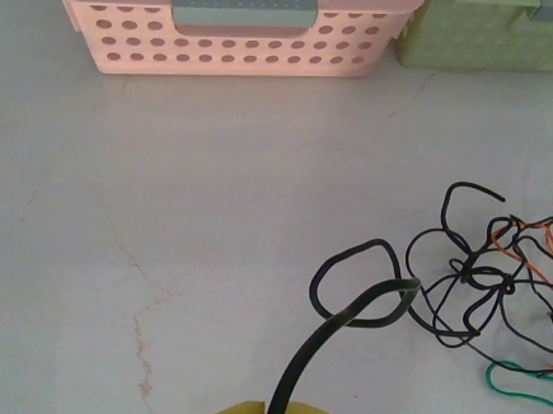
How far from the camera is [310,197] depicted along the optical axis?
330mm

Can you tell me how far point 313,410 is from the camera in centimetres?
8.4

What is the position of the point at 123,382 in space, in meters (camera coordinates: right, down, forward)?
(-0.086, 0.100, 0.274)

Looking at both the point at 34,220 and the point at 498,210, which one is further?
the point at 498,210

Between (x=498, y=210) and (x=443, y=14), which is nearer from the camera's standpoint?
(x=443, y=14)

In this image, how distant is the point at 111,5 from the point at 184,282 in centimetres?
16.0

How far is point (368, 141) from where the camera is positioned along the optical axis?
1.150 feet

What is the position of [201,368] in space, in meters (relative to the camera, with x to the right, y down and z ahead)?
(-0.043, 0.094, 0.282)

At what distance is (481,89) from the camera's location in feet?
1.239

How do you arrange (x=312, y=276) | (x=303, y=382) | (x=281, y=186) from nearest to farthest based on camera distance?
(x=303, y=382), (x=312, y=276), (x=281, y=186)

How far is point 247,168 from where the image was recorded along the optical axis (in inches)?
13.08

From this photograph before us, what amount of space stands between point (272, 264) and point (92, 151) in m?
0.138

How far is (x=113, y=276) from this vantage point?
296 mm

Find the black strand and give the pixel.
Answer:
(329, 320)

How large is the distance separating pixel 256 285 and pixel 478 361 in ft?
0.473

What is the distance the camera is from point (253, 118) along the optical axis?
0.347m

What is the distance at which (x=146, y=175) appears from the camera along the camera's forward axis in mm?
322

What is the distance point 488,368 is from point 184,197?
21.6 cm
